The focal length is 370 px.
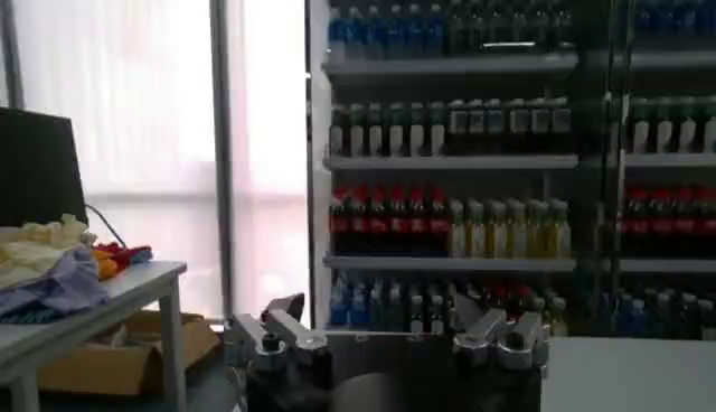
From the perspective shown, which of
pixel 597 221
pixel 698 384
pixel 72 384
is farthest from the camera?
pixel 72 384

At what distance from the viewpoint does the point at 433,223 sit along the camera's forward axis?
1320mm

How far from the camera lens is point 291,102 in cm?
194.6

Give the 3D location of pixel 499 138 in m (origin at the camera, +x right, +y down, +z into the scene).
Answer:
(0.506, -0.262, 1.327)

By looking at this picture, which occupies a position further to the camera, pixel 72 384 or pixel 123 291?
pixel 72 384

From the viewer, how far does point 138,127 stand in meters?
2.048

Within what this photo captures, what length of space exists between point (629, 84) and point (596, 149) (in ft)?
0.675

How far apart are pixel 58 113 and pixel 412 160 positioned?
2076 millimetres

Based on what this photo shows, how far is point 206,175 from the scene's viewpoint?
6.683 feet

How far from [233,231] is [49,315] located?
1404 mm

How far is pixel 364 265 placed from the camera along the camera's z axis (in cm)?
132.3

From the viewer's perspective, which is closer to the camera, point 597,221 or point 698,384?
point 698,384

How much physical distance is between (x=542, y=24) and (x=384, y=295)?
43.90 inches

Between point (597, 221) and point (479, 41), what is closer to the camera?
point (597, 221)

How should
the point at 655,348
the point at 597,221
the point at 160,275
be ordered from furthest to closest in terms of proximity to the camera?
the point at 597,221
the point at 160,275
the point at 655,348

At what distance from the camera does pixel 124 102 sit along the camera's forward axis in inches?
80.34

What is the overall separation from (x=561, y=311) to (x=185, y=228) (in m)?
1.886

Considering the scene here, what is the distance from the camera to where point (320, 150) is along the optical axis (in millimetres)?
1331

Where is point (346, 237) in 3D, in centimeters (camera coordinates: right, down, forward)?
(-4.7, 9.9, 136.1)

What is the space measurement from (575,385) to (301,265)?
1.673m

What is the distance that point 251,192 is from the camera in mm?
2009

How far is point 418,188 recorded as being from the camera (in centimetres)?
149.6

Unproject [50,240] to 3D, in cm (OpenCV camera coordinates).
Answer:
(-66.9, 6.3, 79.5)
